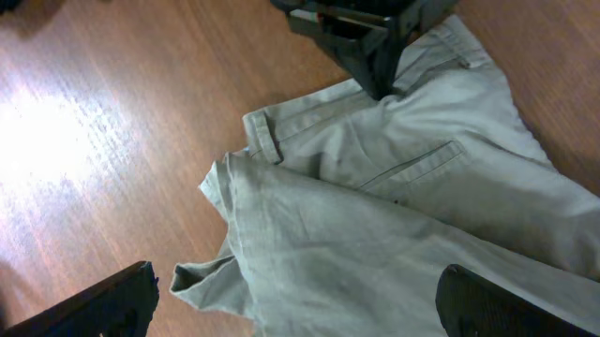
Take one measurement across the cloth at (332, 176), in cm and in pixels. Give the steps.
True span ≈ 28.8 cm
Opposite edges: (207, 176), (562, 176)
Span in the image = 562 - 207 = 355 px
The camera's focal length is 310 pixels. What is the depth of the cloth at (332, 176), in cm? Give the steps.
Distance = focal length × true span / span in the image = 310 × 28.8 / 355 = 25.1 cm
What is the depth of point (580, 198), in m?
0.231
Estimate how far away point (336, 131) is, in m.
0.265
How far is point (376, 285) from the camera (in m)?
0.240
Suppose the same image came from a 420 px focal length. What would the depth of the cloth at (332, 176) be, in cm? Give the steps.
Distance = focal length × true span / span in the image = 420 × 28.8 / 355 = 34.1 cm
